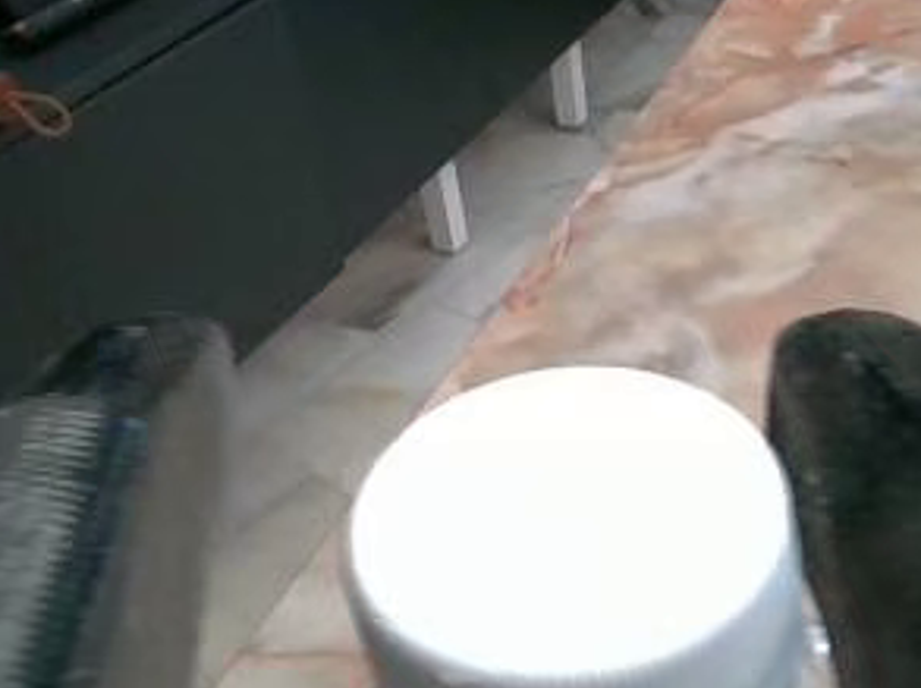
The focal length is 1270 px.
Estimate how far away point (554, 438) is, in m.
0.089
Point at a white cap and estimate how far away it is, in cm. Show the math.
Position in the image: (576, 589)
Endpoints: (361, 640), (795, 568)
Size in pixels = sqrt((795 - 361)^2 + (640 - 568)^2) = 440 px
Real size ≈ 2.7 cm
Depth = focal length * real size / size in pixels = 1270 * 2.7 / 440 = 7.8 cm
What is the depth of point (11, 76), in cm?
103.6
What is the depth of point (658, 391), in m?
0.093
